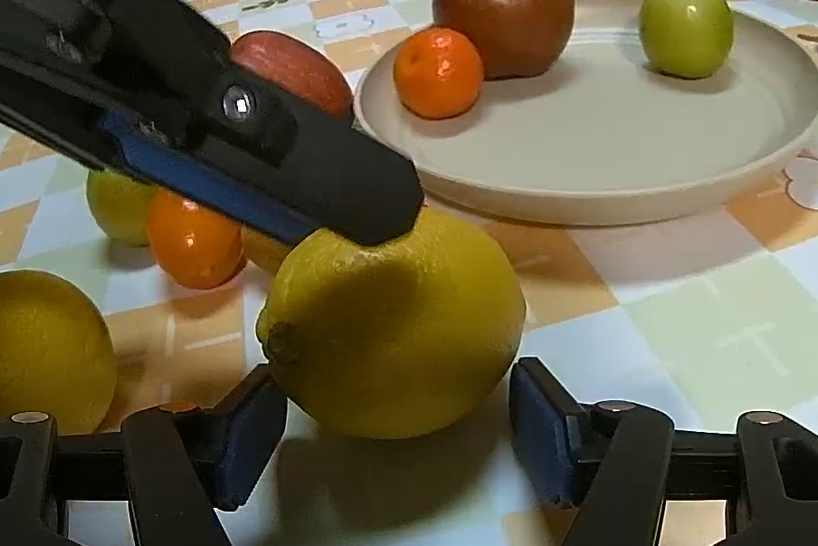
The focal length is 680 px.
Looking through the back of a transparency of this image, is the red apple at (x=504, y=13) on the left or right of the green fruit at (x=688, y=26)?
right
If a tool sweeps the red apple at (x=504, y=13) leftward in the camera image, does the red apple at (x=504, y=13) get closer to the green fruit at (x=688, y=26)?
no
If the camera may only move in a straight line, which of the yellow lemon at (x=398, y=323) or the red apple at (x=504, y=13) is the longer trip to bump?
the red apple
